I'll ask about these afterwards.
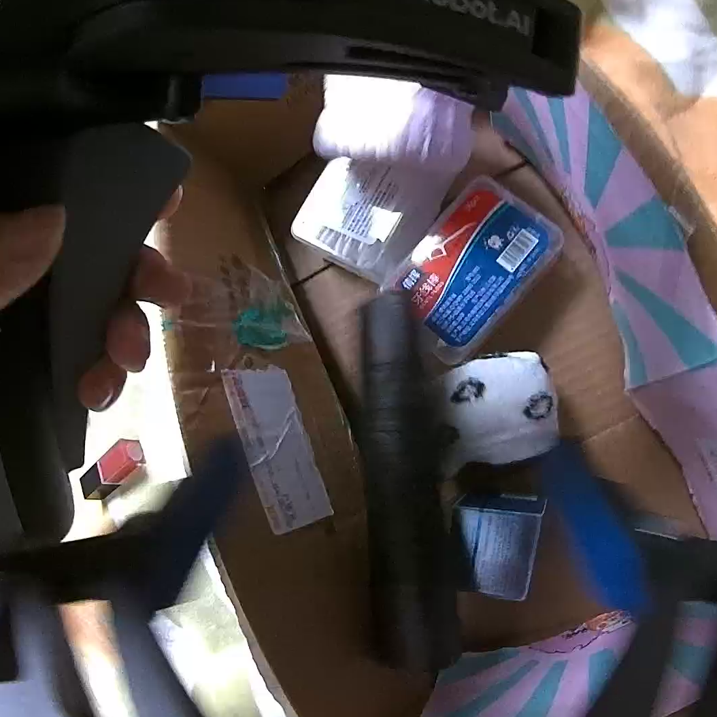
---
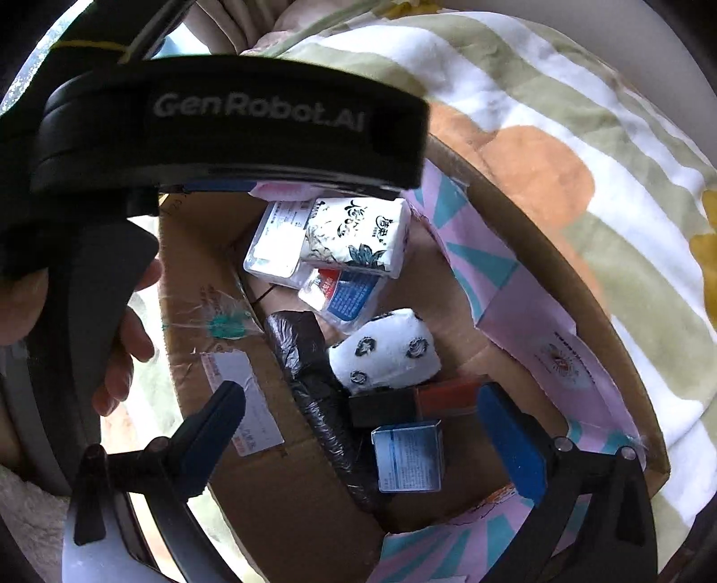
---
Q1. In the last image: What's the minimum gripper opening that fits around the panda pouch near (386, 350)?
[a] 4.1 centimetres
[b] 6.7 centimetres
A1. [a]

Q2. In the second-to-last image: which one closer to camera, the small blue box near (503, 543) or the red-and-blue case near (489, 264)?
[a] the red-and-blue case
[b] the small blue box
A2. [b]

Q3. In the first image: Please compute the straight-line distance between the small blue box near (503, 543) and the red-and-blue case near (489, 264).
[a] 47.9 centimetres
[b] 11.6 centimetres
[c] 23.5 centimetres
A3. [b]

